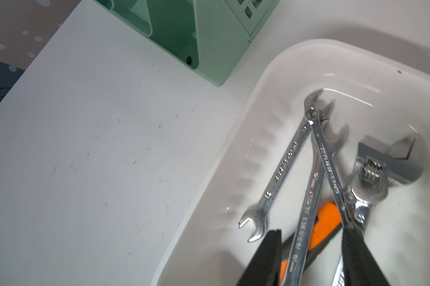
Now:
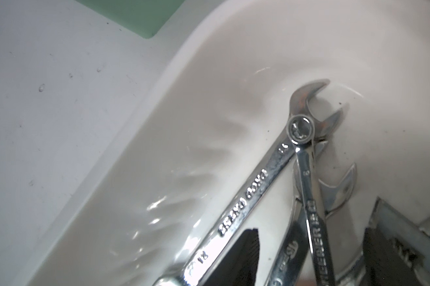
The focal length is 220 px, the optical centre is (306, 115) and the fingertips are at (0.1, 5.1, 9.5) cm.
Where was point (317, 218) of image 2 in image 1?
[327, 156]
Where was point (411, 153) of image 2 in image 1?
[372, 117]
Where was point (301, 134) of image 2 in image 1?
[313, 118]
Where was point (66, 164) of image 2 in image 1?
[180, 164]
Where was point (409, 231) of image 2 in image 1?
[375, 154]
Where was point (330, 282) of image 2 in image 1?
[338, 186]
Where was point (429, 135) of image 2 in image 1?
[380, 106]
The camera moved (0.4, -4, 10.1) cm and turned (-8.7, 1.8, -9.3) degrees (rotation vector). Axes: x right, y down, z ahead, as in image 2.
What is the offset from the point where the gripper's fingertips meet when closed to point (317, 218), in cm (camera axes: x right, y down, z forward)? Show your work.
Match in image 1: (327, 156)
Lens distortion: small
Without the rotation = (327, 156) rotated by (8.7, -1.8, 9.3) degrees = (316, 124)
Parallax in y = 124 - 218 = -94 px
Pixels from centre = 124 - 115 = 9 px
Depth = (focal length * move down - pixels from centre * move ahead) / parallax = (220 * (-4) - 9 * 10.1) / (-94) = (-880 - 90.9) / (-94) = -970.9 / (-94) = 10.3 cm
Right of the camera ≈ 0.5 cm
Down from the camera ≈ 4.5 cm
From the fingertips = (right, down, depth) - fingertips = (0.5, 4.5, 10.3) - (0.1, 5.1, 9.5) = (0.4, -0.6, 0.8) cm
Would the fingertips close on that exact spot? maybe
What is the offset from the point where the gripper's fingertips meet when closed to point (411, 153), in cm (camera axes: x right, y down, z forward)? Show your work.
Match in image 1: (372, 117)
Lens distortion: small
Without the rotation = (372, 117) rotated by (8.7, -1.8, 9.3) degrees = (366, 94)
Parallax in y = 94 - 153 = -59 px
Pixels from centre = 94 - 115 = -21 px
Depth = (focal length * move down - pixels from centre * move ahead) / parallax = (220 * (-4) - (-21) * 10.1) / (-59) = (-880 - (-212.1)) / (-59) = -667.9 / (-59) = 11.3 cm
Right of the camera ≈ 5.4 cm
Down from the camera ≈ 1.8 cm
From the fingertips = (right, down, depth) - fingertips = (5.4, 1.8, 11.3) - (0.1, 5.1, 9.5) = (5.3, -3.3, 1.8) cm
Would the fingertips close on that exact spot? no
